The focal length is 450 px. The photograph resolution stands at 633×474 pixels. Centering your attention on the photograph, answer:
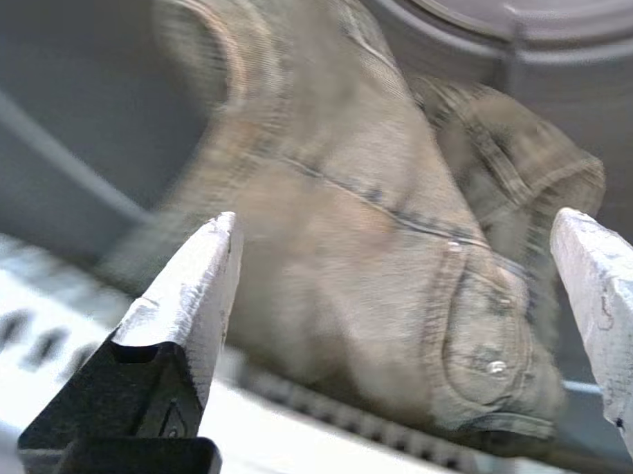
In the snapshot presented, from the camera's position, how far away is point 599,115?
1.745 ft

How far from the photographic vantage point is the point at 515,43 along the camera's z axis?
581 mm

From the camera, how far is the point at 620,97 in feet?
1.732

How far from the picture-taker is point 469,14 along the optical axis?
584 millimetres

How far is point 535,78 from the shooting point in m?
0.573

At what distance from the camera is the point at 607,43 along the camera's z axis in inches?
21.01

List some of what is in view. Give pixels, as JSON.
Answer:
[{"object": "slotted white lip", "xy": [1, 336]}]

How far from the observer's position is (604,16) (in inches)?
20.64

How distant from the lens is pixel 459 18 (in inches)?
23.28
